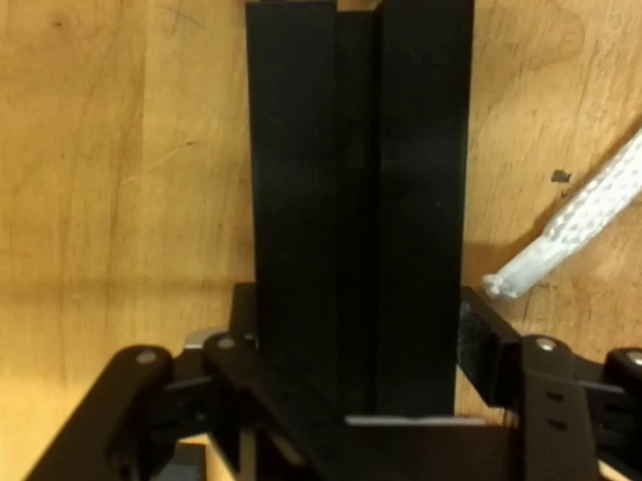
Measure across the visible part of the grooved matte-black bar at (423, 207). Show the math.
Real size ≈ 2.4 cm
Endpoints: (379, 207), (462, 208)
Size in the image = √((462 − 379)² + (208 − 207)²) = 83 px
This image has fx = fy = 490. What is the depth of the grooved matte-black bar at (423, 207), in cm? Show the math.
Depth = focal length × real size / size in the image = 490 × 2.4 / 83 = 14.2 cm
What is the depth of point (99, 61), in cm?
17.9
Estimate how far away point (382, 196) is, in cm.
14.2
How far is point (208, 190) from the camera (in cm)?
18.6
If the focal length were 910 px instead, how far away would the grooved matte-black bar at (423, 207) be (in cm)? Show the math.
Depth = focal length × real size / size in the image = 910 × 2.4 / 83 = 26.3 cm
